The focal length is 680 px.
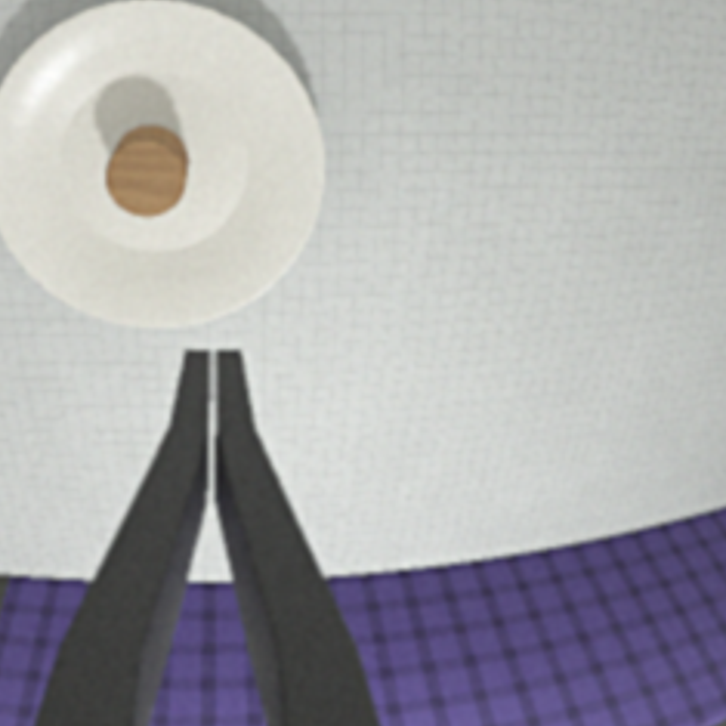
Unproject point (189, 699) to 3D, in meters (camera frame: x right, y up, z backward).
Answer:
(-0.147, -0.332, -0.597)

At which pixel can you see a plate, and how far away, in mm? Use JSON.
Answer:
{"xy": [220, 131], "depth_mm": 328}

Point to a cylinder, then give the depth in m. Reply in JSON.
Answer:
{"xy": [146, 171], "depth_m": 0.300}

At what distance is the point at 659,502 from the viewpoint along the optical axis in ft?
1.895

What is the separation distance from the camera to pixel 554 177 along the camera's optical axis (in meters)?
0.385

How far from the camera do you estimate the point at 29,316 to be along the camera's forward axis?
36.8cm

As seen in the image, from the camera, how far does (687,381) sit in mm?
502

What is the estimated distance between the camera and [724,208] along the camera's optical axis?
1.393 feet

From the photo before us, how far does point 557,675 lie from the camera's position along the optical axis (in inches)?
25.60

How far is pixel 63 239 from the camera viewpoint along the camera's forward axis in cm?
33.5

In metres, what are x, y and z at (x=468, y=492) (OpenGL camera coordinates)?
(0.081, -0.099, -0.512)

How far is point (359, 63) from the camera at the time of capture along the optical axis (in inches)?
12.85
